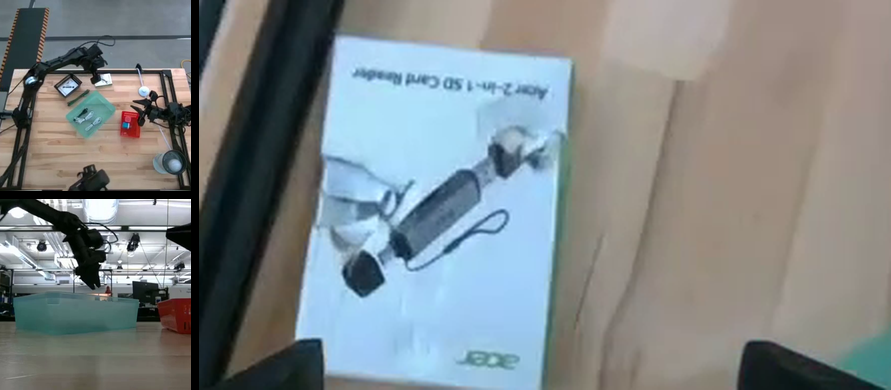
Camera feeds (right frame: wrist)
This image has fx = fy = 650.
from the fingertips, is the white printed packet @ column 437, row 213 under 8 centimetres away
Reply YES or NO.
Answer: NO.
